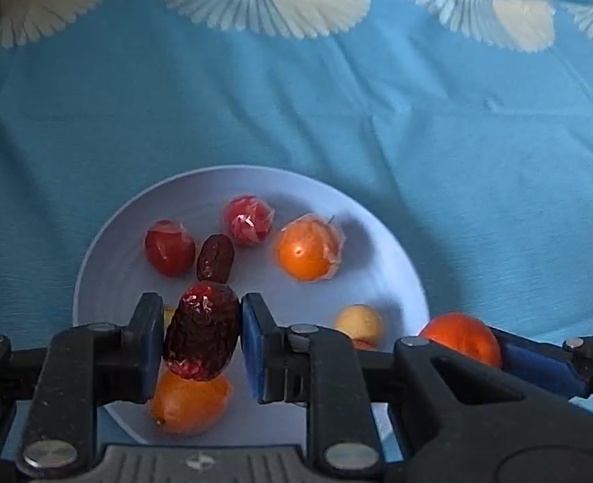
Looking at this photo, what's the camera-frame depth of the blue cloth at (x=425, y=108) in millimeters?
448 mm
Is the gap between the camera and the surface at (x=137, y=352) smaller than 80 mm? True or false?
false
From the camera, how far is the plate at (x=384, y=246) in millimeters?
322 mm
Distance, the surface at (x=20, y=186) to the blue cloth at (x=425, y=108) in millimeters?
345 mm
